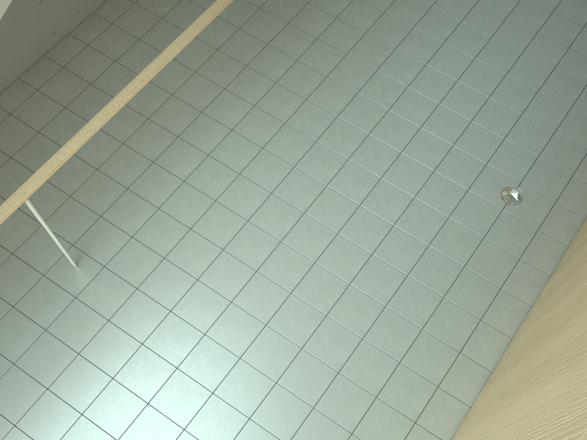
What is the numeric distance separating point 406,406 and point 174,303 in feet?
6.13

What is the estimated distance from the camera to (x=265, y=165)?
15.1 feet

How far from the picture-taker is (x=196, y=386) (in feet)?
11.5

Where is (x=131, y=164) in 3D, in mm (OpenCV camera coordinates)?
(-1331, -430, 4597)

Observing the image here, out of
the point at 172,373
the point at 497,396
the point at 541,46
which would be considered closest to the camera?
the point at 497,396

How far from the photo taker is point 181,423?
11.0 feet

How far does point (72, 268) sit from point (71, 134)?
1.28 m

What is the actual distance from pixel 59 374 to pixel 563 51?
5.22 m

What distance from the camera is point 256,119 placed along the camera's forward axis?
4888 millimetres

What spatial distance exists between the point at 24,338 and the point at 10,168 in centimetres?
152

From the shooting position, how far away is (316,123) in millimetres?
4875

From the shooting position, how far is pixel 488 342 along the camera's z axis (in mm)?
3740

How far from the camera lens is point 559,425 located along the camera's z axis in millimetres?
1645

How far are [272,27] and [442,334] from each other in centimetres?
331

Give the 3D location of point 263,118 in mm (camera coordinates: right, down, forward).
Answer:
(-258, -818, 4894)

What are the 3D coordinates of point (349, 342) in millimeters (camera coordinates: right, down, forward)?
(414, 875, 3716)

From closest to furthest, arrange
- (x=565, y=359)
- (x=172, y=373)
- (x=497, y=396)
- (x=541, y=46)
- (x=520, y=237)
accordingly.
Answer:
(x=565, y=359) < (x=497, y=396) < (x=172, y=373) < (x=520, y=237) < (x=541, y=46)

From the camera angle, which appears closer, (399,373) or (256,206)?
(399,373)

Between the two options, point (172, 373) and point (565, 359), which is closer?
point (565, 359)

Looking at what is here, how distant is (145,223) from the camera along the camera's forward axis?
427 centimetres

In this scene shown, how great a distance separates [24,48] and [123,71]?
82cm

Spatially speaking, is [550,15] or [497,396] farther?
[550,15]

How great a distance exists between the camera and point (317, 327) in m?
3.78
